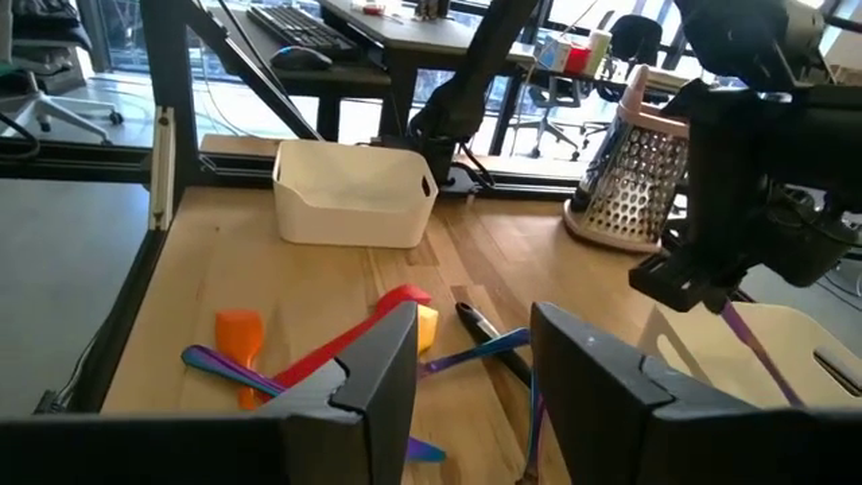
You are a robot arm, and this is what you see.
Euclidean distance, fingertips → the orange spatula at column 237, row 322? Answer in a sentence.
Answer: The orange spatula at column 237, row 322 is located 35.9 cm from the end effector's fingertips.
